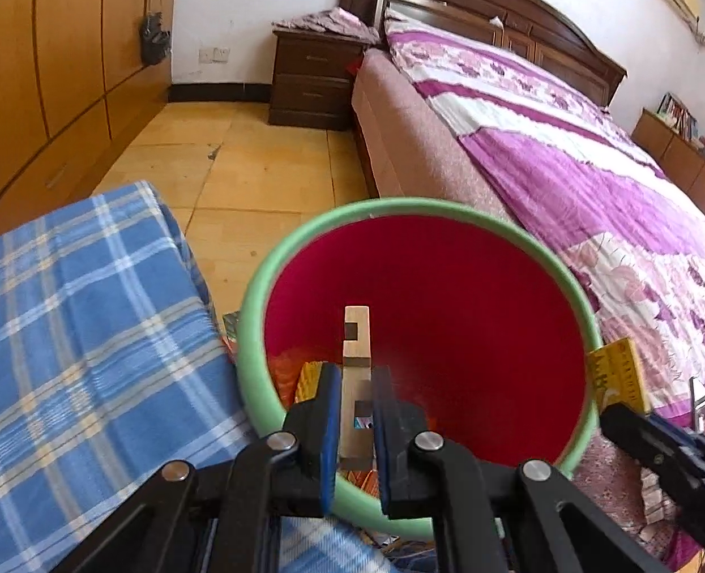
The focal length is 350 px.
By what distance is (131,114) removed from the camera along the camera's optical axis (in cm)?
120.6

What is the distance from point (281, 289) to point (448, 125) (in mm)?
765

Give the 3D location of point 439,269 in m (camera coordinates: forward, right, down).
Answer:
(0.307, 0.078, -0.016)

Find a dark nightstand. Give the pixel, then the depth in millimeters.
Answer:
(313, 80), 1451 millimeters

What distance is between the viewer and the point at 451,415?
360 mm

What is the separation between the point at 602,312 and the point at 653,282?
0.462ft

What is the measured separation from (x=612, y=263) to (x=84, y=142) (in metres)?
1.486

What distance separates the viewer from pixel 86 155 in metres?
0.917

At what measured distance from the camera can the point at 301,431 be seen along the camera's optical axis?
0.083 m

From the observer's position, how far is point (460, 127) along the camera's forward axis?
775mm

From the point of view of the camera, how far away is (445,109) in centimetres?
85.8

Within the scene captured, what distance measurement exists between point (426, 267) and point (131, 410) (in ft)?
0.844

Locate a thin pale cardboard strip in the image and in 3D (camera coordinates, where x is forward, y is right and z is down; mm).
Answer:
(356,340), at (138, 2, 22)

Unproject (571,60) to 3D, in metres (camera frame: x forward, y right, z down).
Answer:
(1.583, 1.422, -1.485)

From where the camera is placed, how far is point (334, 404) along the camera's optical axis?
3.83 inches

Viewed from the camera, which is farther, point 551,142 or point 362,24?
point 362,24

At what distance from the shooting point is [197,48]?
148.1 centimetres

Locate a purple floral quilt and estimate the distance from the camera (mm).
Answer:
(590, 176), 730 mm

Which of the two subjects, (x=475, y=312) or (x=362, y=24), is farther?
(x=362, y=24)

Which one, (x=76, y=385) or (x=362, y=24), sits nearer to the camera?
(x=76, y=385)

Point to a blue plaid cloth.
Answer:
[42, 340]
